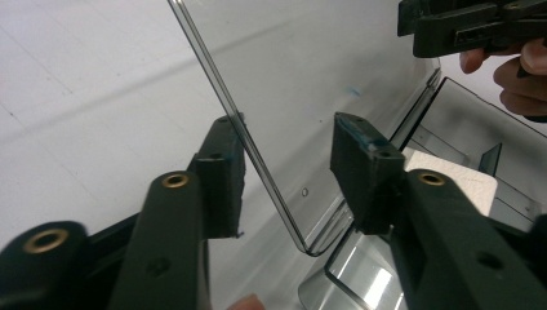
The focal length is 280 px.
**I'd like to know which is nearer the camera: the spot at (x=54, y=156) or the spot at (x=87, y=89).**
spot at (x=54, y=156)

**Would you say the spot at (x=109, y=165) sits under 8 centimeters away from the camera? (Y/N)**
N

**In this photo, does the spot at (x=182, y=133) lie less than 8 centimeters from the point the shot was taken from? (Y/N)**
N

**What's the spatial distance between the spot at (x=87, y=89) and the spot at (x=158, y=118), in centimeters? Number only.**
4.7

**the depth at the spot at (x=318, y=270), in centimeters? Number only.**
14.1

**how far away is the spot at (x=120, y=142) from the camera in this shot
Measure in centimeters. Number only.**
15.6

